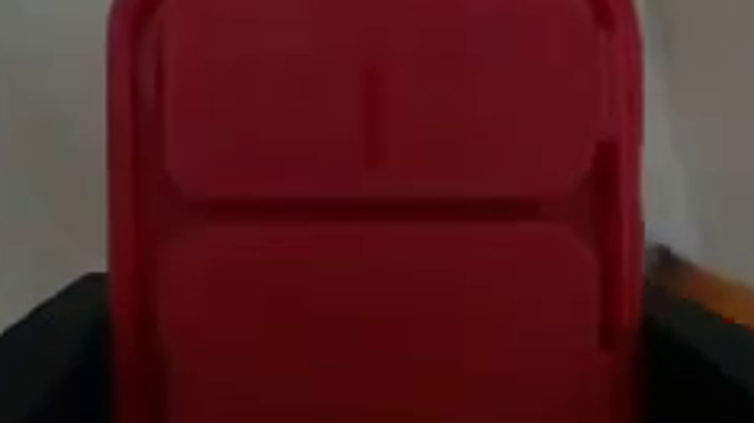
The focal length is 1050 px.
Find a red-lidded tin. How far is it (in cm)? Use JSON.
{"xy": [380, 277], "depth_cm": 8.6}
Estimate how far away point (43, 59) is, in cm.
22.9
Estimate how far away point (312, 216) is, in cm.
8.6
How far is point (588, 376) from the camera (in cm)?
8.6
